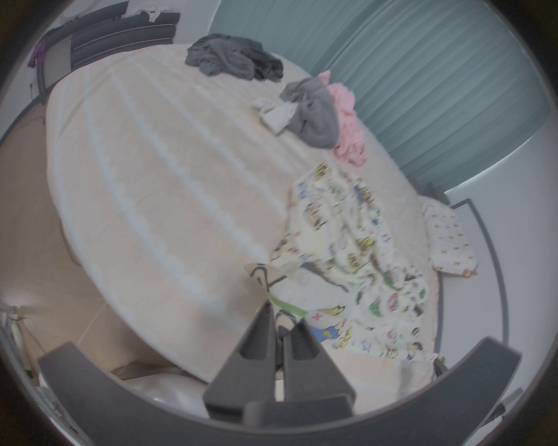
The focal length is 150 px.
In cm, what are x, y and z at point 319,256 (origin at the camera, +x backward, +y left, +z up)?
(-21.2, -6.0, -4.9)

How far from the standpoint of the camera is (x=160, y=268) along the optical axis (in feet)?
0.411

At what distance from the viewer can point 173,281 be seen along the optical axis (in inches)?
5.03

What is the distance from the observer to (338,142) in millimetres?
370

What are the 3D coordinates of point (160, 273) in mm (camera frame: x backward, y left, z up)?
(-124, 119, -51)

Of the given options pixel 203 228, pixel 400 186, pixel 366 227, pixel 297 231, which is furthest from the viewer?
pixel 400 186

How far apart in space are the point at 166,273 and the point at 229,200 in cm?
11.4

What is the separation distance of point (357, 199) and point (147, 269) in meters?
0.355

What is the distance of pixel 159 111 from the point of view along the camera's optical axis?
180 millimetres

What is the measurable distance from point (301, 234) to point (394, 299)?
324mm

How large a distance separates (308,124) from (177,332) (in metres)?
0.424

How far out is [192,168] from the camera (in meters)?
0.180

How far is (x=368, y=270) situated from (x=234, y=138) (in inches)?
14.12

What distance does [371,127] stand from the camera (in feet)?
3.719

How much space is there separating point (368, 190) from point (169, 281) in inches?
15.55

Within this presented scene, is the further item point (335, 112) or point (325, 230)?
point (335, 112)

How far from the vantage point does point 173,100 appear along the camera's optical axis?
0.660ft

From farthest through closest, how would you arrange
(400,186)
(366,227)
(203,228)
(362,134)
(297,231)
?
(400,186) > (362,134) > (366,227) > (297,231) > (203,228)

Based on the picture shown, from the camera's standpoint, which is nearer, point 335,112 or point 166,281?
point 166,281

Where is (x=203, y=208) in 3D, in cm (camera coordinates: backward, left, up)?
(-17.0, 9.0, 1.7)

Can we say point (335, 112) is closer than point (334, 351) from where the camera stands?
No

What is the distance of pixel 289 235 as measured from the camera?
0.701ft

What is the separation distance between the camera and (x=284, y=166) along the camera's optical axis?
26.8 centimetres
